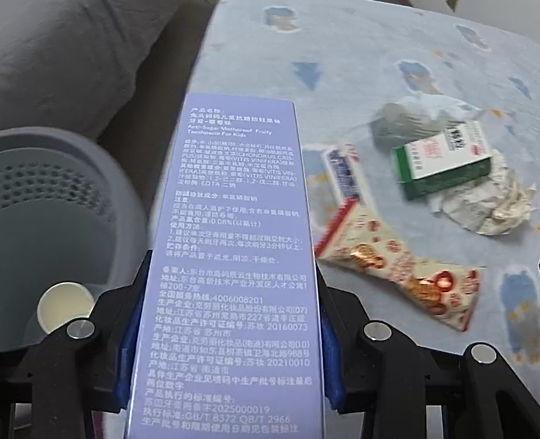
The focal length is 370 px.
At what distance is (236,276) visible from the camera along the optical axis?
0.093m

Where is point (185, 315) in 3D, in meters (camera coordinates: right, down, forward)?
(-0.020, 0.023, 0.085)

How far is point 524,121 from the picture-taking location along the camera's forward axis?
0.385 meters

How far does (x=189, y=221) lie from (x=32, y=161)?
290mm

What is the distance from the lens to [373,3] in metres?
0.536

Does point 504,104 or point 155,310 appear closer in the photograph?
point 155,310

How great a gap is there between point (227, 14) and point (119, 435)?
509 mm

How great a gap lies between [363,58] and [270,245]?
397 millimetres

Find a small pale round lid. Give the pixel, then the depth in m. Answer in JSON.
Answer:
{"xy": [65, 306], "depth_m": 0.376}

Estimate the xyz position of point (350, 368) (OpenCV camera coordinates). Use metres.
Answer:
(0.018, 0.033, 0.077)

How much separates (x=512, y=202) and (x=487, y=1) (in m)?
1.064

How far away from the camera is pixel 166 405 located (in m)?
0.071

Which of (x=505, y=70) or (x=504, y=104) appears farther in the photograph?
(x=505, y=70)

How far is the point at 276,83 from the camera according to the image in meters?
0.372

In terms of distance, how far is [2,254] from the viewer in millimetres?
347

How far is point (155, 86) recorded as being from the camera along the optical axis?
1083 mm

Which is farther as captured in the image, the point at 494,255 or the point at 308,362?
the point at 494,255

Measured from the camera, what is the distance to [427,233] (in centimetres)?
27.9
